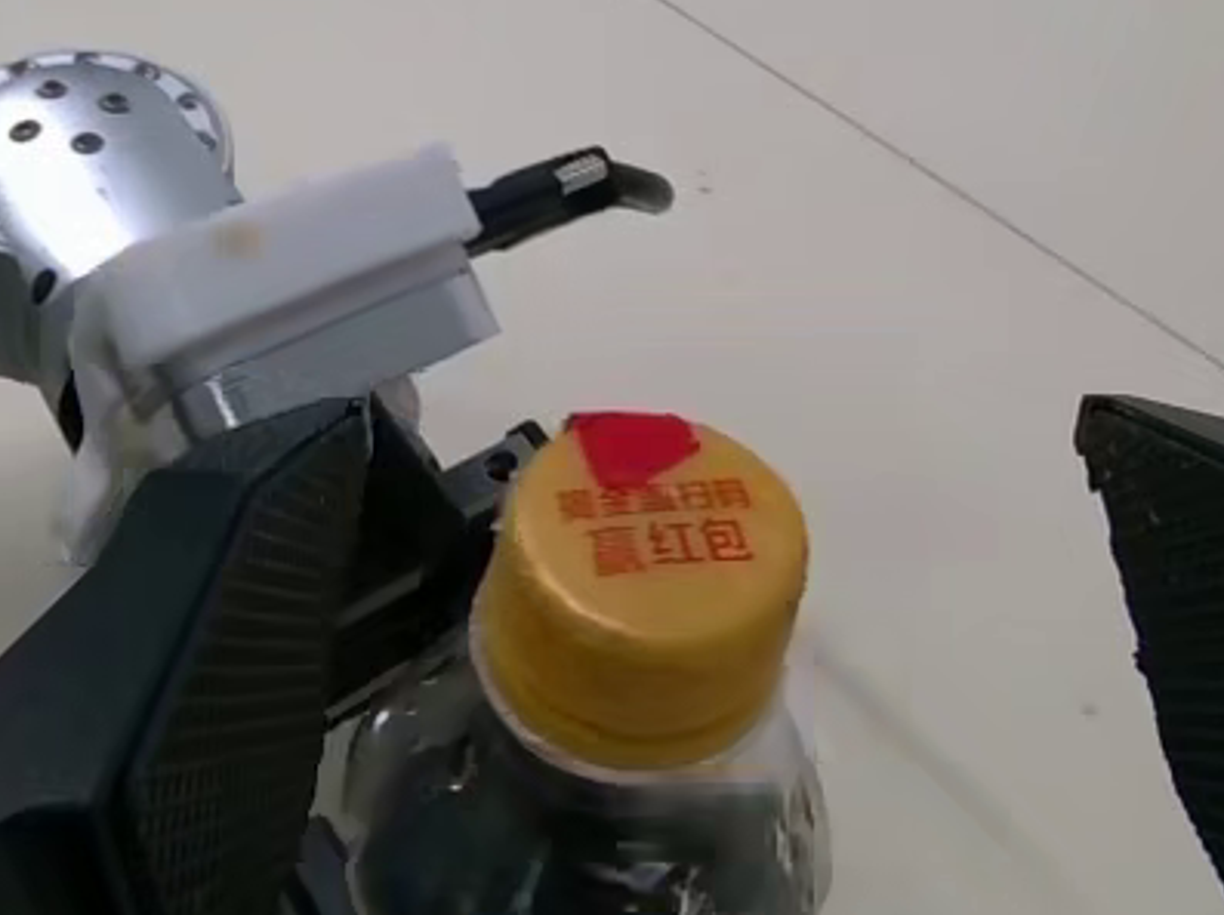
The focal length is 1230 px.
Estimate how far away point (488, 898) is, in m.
0.131
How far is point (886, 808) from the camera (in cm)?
24.9
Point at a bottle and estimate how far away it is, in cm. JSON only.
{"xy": [587, 814], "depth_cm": 12.5}
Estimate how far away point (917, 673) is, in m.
0.274
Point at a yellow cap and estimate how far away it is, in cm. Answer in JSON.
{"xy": [639, 596], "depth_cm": 10.7}
